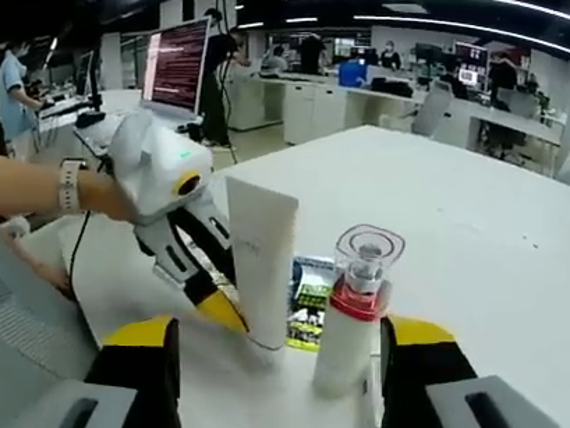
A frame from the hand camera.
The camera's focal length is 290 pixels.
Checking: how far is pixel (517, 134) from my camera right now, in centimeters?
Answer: about 231.3 cm
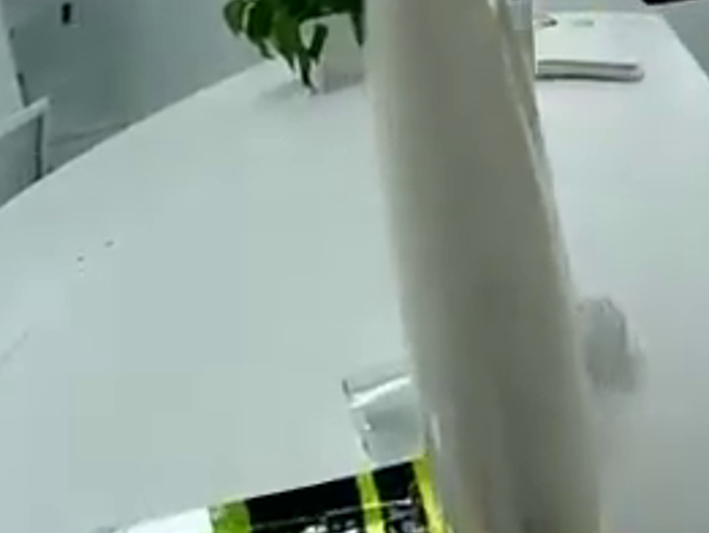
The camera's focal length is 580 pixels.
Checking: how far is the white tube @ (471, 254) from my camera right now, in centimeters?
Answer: about 6.6 cm
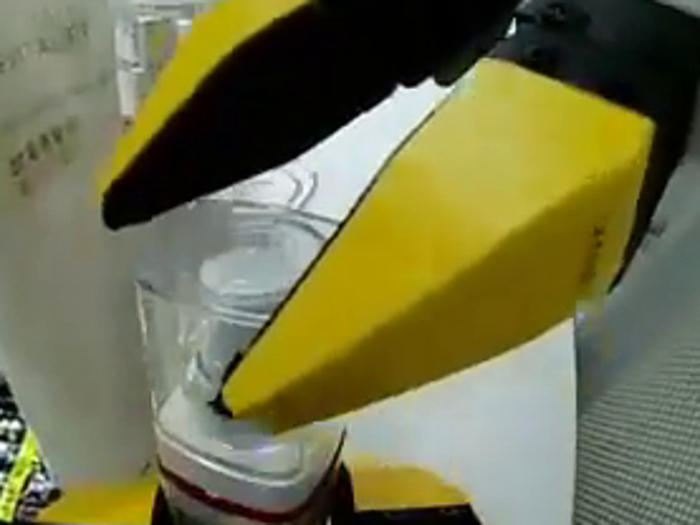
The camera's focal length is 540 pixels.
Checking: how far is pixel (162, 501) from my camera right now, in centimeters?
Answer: about 9.4 cm
